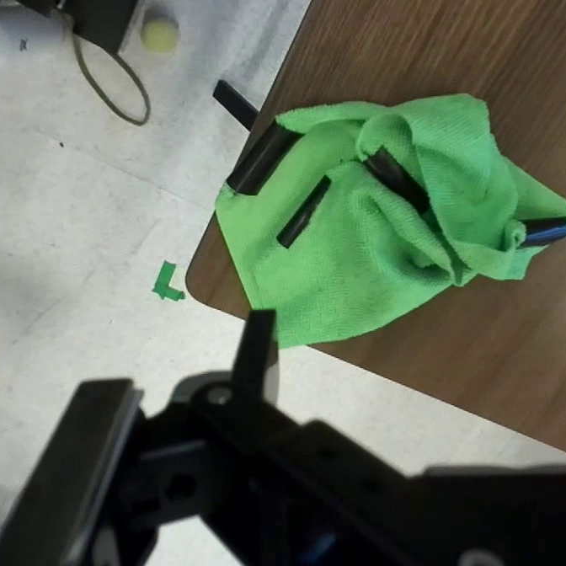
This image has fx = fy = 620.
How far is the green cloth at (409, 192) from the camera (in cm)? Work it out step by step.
Physical size ≈ 16.9 cm
Edges: (232, 255), (507, 159)
Apparent size = √((507 - 232)² + (255 - 159)²) = 291 px
Depth = focal length × physical size / apparent size = 620 × 16.9 / 291 = 36.0 cm
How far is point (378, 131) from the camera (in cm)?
31.0
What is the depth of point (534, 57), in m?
0.331
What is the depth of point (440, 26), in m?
0.323
